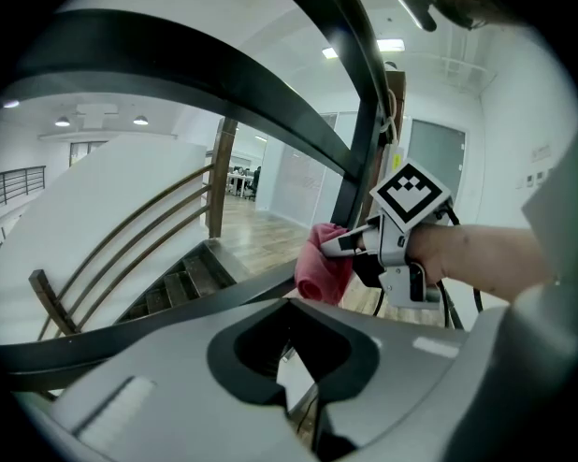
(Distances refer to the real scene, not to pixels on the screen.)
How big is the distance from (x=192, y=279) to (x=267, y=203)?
2365 mm

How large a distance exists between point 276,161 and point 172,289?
2.839 meters

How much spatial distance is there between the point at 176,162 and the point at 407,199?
1.455 meters

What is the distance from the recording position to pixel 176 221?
43.29 inches

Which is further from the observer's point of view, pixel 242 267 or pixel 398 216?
pixel 242 267

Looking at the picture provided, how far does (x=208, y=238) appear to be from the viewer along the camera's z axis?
1.338 m

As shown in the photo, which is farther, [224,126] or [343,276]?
[224,126]

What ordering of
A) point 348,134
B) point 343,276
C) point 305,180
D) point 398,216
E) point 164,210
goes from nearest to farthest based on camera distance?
point 398,216 < point 343,276 < point 164,210 < point 348,134 < point 305,180

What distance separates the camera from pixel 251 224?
2.108 metres

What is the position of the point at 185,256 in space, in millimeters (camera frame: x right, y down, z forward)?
(-996, 248, 1182)

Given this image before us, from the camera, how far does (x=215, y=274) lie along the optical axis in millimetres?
1094

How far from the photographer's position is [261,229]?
201.6 cm

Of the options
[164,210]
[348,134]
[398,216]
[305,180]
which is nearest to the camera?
[398,216]

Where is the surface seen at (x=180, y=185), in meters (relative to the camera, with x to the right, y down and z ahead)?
(-0.930, -0.390, 1.009)

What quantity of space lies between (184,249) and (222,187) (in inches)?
28.15

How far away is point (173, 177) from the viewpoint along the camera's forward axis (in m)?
0.966

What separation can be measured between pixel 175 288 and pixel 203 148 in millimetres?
1257

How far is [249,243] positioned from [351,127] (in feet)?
7.994

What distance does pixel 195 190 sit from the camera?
3.760ft

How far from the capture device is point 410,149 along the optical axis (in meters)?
1.523

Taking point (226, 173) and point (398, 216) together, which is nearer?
point (398, 216)

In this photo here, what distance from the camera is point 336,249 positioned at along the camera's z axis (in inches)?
7.62

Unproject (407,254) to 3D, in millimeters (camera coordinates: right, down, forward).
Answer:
(114, 23, 113)
